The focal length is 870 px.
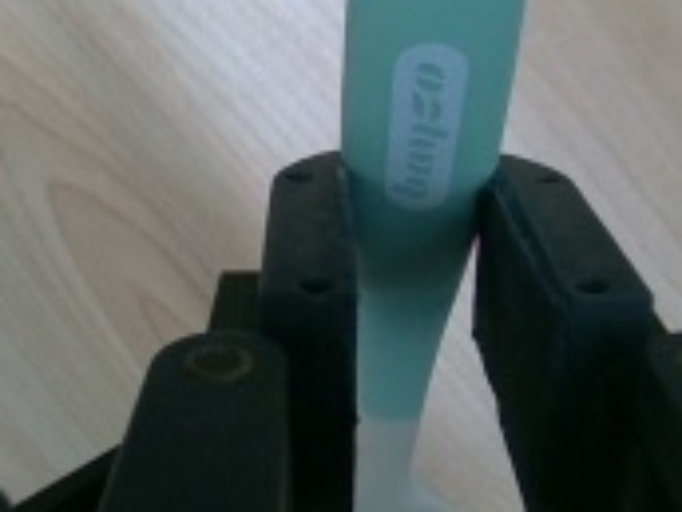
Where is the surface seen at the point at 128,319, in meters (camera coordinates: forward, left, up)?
(0.236, 0.057, -0.017)

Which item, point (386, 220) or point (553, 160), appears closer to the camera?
point (386, 220)

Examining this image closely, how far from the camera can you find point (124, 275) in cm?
23.5

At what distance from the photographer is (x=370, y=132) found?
94 millimetres

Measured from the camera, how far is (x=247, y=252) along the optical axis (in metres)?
0.238

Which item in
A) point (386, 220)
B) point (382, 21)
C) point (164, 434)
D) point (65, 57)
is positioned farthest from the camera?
point (65, 57)

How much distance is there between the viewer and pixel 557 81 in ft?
0.801

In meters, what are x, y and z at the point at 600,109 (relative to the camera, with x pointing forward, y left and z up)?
(0.246, -0.075, 0.042)

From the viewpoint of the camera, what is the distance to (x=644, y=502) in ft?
0.247

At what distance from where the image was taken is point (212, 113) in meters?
0.235

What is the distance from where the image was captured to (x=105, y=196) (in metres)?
0.234

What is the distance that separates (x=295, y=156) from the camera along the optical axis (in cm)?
23.9

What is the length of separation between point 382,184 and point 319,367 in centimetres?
2.9

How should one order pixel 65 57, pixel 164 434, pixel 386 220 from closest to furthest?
pixel 164 434 → pixel 386 220 → pixel 65 57

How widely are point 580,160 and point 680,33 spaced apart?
4.9cm

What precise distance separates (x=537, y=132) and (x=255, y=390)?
0.631 ft

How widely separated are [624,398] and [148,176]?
0.178 meters

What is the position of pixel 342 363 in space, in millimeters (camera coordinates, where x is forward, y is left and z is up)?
(78, 0, -9)

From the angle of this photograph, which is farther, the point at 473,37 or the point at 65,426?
the point at 65,426

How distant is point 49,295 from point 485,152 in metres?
0.168

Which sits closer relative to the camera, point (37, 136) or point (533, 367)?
point (533, 367)

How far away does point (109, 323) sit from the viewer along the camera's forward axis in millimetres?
235
